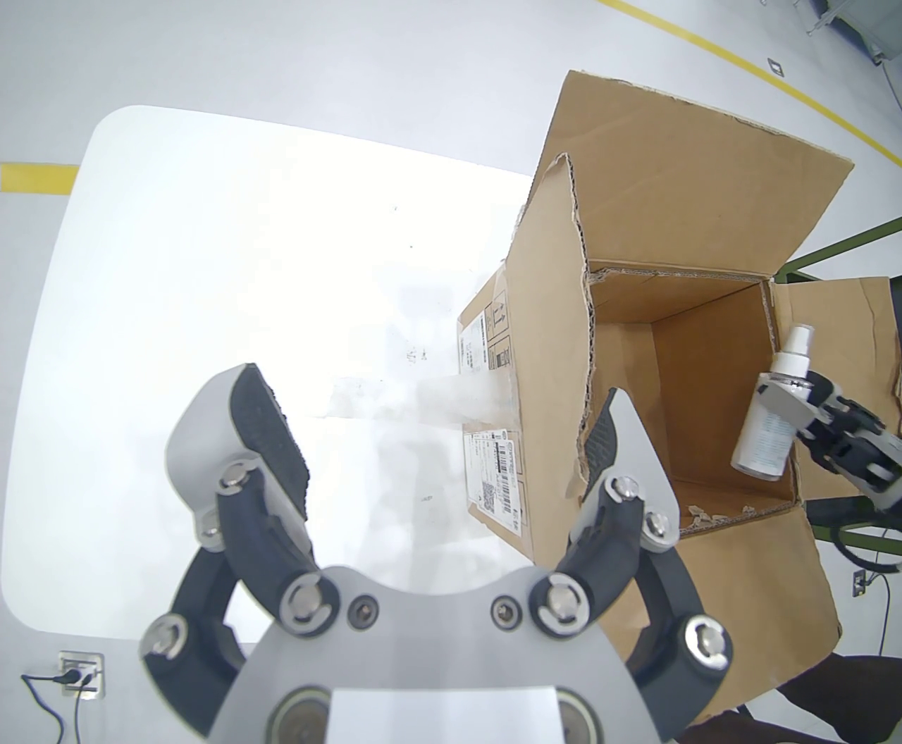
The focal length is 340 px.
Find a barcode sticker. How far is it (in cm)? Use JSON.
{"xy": [499, 473], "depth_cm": 28.6}
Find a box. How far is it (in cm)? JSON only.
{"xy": [541, 368], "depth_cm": 20.0}
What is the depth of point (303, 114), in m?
0.42
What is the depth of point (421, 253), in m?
0.42
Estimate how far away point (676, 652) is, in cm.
6.2
